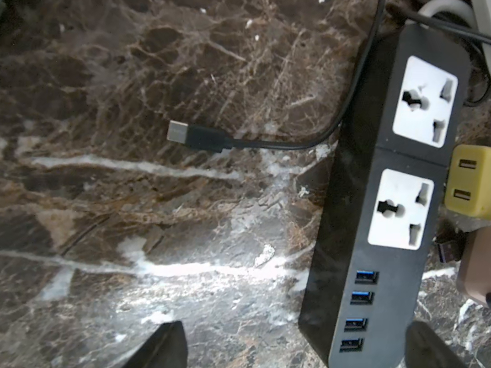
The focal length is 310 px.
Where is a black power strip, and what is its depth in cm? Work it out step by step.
Location: (391, 308)
Edge pixels: (327, 189), (439, 214)
Apparent span = sqrt((439 - 327)^2 + (214 - 189)^2) = 115 px
True span: about 5.7 cm
Distance = focal length * true span / apparent span = 310 * 5.7 / 115 = 15.4 cm
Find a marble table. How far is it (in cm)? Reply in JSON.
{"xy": [141, 81], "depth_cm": 12.4}
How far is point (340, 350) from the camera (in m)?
0.144
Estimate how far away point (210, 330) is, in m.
0.148
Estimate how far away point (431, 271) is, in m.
0.204
